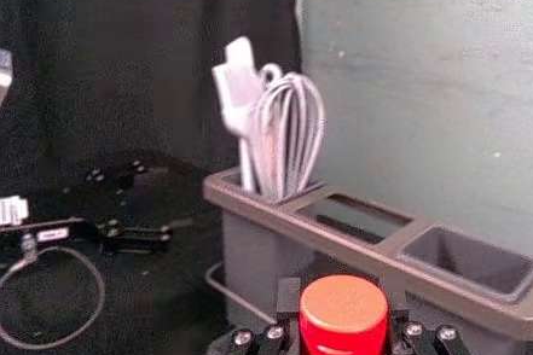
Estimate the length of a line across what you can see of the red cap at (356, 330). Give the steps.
Physical span ≈ 2.5 cm
Opposite edges: (300, 330), (388, 330)
Span in the image = 388 - 300 = 88 px
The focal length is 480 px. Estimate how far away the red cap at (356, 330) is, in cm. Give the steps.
Depth = focal length × physical span / span in the image = 480 × 2.5 / 88 = 13.6 cm
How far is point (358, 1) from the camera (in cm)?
87.8
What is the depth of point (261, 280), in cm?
33.6
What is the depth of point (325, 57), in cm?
94.9
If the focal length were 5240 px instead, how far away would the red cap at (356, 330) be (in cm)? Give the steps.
Depth = focal length × physical span / span in the image = 5240 × 2.5 / 88 = 148.9 cm
